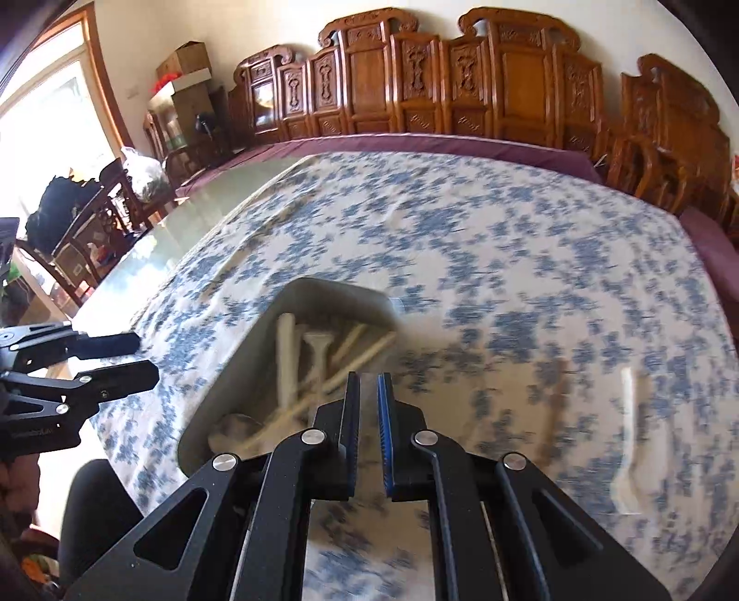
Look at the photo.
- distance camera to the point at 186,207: 0.69m
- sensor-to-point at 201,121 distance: 1.24m
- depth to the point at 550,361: 0.22m
